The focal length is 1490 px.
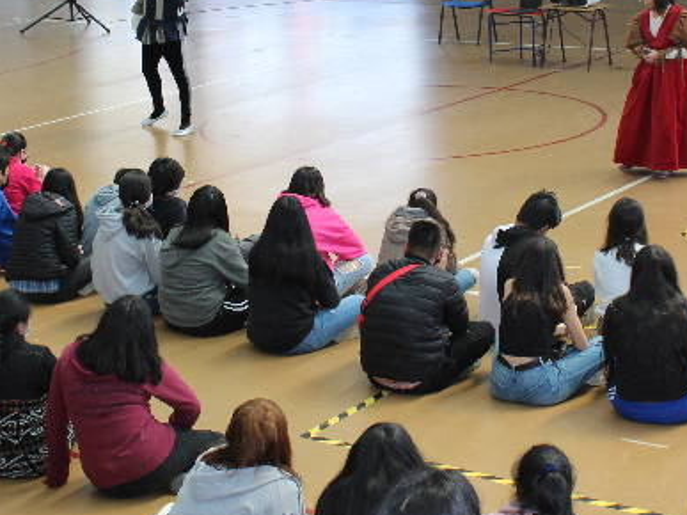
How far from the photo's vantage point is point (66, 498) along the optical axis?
5.92m

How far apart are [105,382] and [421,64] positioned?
1093 centimetres

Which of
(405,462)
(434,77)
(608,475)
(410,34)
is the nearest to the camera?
(405,462)

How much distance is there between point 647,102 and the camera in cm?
1065

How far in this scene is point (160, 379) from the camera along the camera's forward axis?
5608 mm

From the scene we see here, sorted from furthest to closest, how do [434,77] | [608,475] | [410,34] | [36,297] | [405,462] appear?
1. [410,34]
2. [434,77]
3. [36,297]
4. [608,475]
5. [405,462]

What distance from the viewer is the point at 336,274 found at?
7955mm

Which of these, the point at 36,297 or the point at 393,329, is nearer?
the point at 393,329

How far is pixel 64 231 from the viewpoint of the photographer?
8.36 meters

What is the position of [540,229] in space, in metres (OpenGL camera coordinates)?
(0.95, 0.13, -7.12)

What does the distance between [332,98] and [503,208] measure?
15.3ft

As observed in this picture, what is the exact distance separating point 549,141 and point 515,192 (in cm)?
182

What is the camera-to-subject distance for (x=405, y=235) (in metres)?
7.57

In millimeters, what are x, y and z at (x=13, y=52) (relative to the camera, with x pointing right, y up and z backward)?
(-4066, 2525, -18239)

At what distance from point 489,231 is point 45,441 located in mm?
4008

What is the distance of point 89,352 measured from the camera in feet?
18.1

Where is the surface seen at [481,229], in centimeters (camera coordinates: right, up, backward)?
(88, 18, -942)

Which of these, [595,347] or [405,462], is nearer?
[405,462]

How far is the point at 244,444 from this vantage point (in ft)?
15.3

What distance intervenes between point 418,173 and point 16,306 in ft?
18.0

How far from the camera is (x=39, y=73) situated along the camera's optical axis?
16.5 m

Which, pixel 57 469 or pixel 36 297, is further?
pixel 36 297

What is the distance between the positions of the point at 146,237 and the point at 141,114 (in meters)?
6.18
